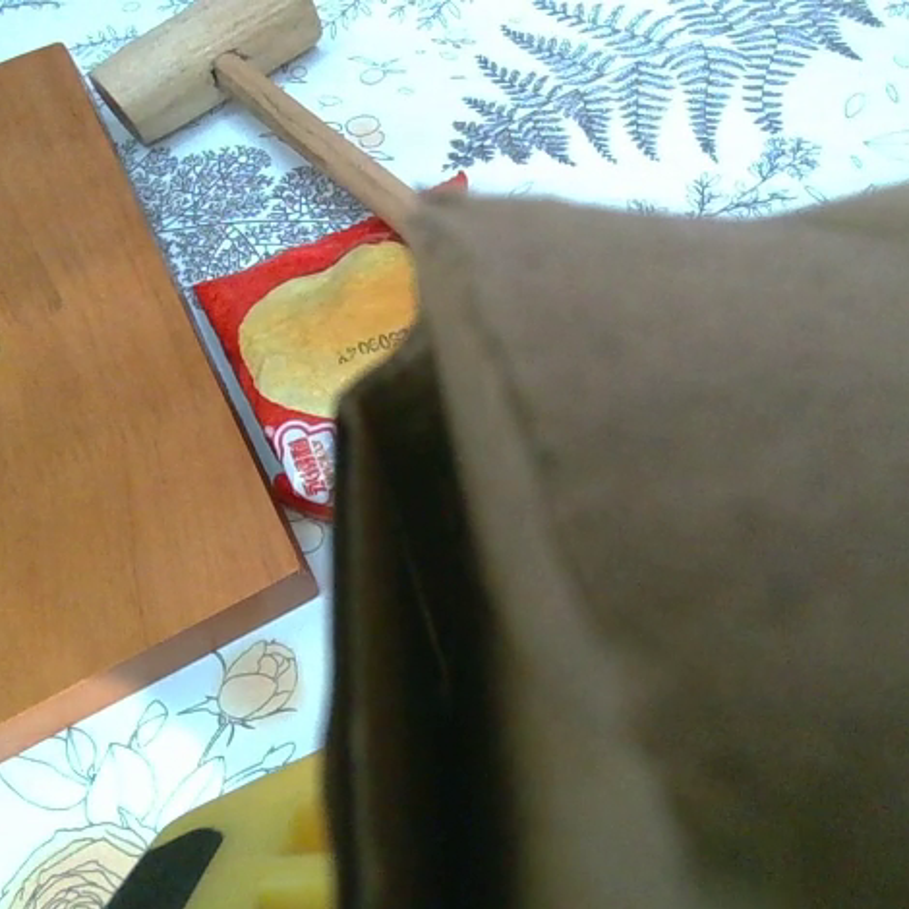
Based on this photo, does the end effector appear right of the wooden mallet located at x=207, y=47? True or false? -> True
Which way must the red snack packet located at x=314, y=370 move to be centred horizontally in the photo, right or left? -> Right
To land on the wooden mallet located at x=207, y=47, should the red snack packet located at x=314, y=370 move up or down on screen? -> Up
